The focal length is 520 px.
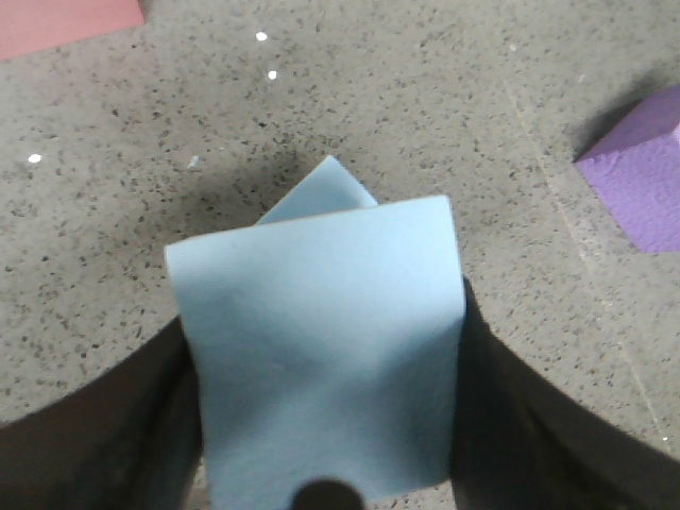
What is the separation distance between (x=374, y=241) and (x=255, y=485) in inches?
2.12

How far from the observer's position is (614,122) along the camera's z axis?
27.3 cm

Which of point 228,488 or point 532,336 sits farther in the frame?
point 532,336

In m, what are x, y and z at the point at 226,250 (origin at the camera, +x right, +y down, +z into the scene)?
(-0.022, 0.004, 0.099)

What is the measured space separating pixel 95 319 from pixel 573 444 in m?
0.195

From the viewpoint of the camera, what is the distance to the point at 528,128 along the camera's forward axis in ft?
0.861

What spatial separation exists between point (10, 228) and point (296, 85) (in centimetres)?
13.3

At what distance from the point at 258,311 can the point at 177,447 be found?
0.089 feet

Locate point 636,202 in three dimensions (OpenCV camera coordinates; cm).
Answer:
(14.0, -1.4, 24.9)

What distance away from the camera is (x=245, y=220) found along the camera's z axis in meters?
0.230

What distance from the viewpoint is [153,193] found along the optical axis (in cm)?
22.2

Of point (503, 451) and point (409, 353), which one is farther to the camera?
point (409, 353)

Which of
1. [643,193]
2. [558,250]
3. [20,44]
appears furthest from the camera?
[558,250]

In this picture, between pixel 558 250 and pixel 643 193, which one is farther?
pixel 558 250

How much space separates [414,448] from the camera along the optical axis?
10.9 centimetres

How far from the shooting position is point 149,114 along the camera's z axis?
0.734ft

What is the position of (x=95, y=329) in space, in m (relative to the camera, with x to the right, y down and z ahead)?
(-0.100, 0.040, 0.215)

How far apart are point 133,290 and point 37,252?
40 millimetres

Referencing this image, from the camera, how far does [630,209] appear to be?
10.06 inches

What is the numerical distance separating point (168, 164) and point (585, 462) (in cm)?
19.8

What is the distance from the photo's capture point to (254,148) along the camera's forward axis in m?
0.232

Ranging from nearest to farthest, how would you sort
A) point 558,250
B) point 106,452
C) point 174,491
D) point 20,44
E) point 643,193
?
point 106,452, point 174,491, point 20,44, point 643,193, point 558,250

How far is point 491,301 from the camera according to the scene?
0.833 feet
